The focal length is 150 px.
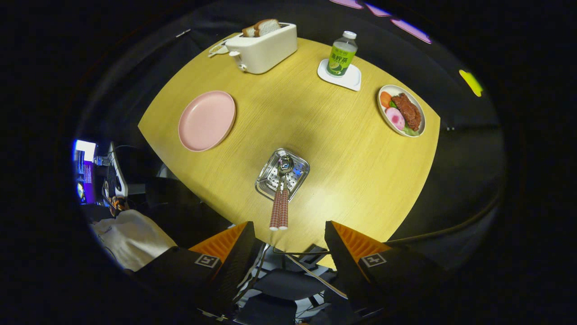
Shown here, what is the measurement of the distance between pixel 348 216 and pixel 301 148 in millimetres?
241

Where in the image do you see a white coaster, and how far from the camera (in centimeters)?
(340, 76), 34.9 centimeters

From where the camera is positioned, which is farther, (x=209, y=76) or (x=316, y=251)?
(x=209, y=76)

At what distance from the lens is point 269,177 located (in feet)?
1.126

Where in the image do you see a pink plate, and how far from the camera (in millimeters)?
(207, 119), 370 millimeters

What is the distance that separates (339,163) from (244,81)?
407 millimetres

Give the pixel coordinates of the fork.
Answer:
[276, 211]

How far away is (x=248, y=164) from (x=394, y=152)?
40.9 cm

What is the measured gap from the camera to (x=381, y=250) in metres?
0.078

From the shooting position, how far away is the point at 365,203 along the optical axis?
354 millimetres

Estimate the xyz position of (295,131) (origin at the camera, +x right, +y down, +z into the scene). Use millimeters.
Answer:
(8, -109, 366)

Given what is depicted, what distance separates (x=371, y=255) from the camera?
6.9cm

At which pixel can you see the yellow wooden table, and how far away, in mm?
(342, 148), 359 mm

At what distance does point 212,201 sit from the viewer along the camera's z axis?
37.4cm

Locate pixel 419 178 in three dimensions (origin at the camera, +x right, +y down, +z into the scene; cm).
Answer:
(40.3, 3.5, 34.4)

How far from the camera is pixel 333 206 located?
0.359m

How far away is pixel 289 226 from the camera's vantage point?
1.196 feet

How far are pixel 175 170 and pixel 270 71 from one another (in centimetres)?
49.1

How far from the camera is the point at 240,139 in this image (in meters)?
0.373

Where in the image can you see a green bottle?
(342, 54)

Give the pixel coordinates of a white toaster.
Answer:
(264, 49)
